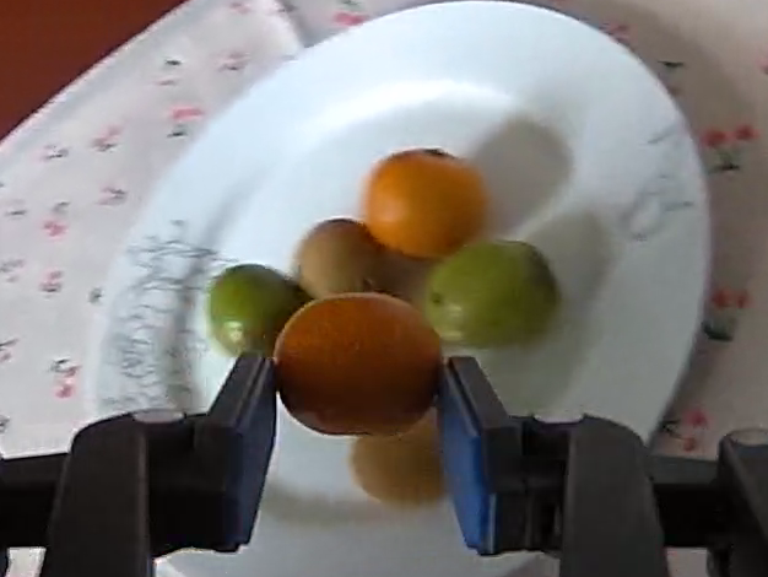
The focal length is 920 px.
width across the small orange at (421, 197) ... 0.03 metres
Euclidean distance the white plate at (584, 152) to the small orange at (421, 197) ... 0.05 metres
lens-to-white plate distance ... 0.26 metres
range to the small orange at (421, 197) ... 0.25 metres
